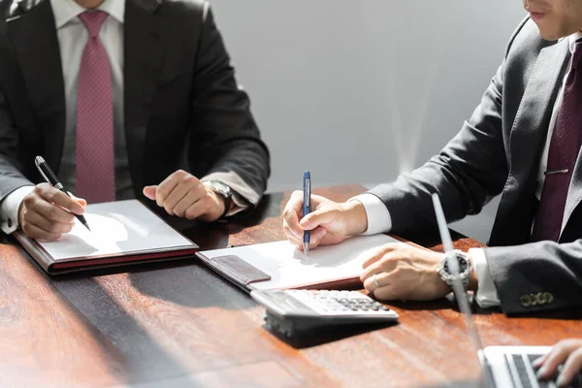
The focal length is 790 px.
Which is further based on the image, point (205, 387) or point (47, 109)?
point (47, 109)

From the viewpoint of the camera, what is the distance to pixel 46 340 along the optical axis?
1.23 meters

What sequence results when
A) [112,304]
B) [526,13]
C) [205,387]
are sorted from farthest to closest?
1. [526,13]
2. [112,304]
3. [205,387]

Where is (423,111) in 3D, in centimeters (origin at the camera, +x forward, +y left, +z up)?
(349, -59, 37)

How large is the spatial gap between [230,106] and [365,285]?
3.80 feet

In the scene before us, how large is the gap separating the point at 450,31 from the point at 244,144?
1418 mm

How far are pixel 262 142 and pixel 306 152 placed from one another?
1.12 metres

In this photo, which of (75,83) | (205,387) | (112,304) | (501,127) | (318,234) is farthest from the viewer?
(75,83)

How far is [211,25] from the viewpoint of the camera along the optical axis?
2500mm

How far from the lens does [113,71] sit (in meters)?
2.40

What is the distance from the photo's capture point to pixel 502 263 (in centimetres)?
140

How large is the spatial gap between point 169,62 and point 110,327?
1.29m

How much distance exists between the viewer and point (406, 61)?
345cm

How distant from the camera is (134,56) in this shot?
2.37 metres

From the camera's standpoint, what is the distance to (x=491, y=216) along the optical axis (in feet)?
10.4

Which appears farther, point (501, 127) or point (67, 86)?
point (67, 86)

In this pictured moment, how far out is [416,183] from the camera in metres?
1.90

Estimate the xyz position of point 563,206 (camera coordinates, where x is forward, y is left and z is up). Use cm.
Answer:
(171, -59, -3)

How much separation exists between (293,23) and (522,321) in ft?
7.38

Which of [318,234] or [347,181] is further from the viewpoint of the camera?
[347,181]

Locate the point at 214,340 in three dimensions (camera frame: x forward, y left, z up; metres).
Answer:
(1.23, 0.12, -0.23)

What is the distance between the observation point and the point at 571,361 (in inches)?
42.4

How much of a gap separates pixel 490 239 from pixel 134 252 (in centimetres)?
90
